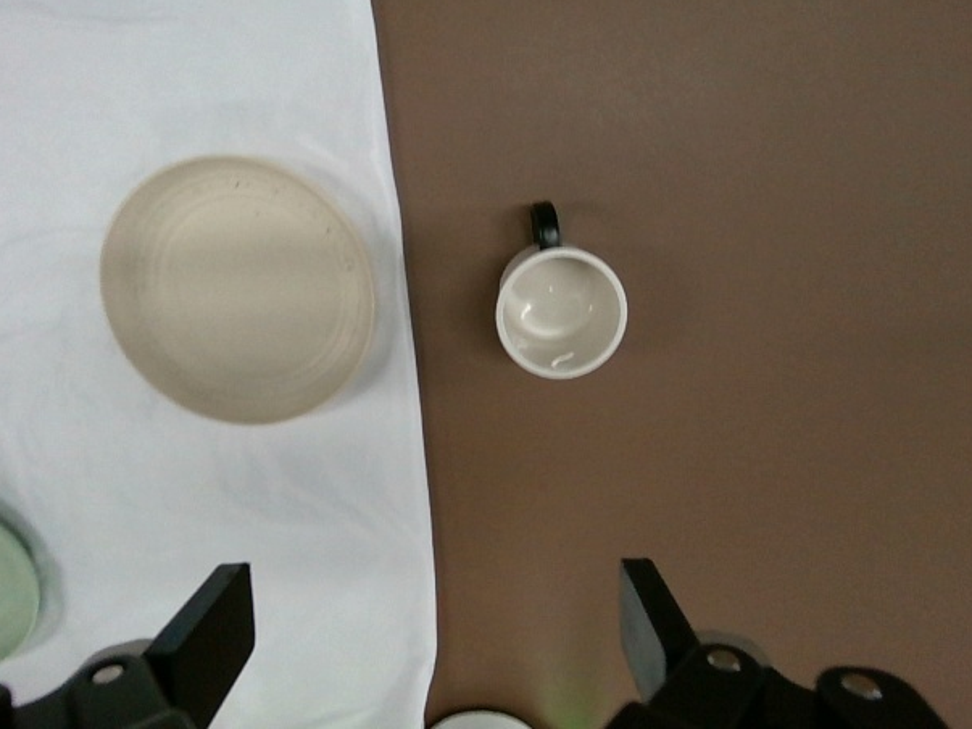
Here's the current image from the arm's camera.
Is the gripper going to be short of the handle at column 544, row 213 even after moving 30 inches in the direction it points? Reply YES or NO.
NO
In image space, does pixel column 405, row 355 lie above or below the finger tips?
Above
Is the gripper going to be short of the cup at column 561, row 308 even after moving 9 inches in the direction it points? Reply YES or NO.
YES
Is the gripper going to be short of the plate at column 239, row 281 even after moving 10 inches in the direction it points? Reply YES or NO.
YES
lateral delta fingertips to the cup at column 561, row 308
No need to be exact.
9 centimeters to the right
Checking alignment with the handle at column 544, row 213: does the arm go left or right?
Right
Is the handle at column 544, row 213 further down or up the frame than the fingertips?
Up
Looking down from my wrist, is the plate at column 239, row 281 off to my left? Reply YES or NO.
YES
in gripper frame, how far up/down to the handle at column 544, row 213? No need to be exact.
12 centimeters up
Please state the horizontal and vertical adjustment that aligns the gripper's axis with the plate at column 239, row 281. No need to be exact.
19 centimeters to the left, 7 centimeters up
